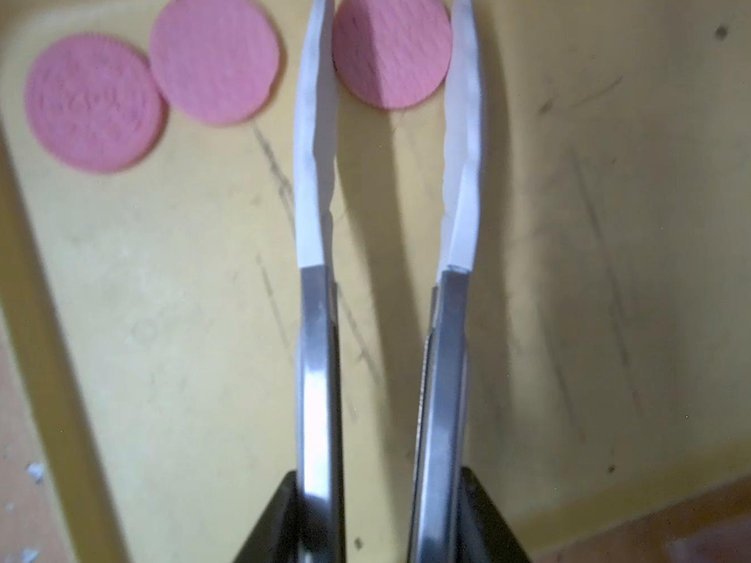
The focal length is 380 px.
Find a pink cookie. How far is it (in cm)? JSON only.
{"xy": [214, 46], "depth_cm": 12.9}
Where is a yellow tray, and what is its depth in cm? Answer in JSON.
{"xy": [679, 329], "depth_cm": 15.1}
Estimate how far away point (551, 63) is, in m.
0.143
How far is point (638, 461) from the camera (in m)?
0.150
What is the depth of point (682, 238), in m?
0.150
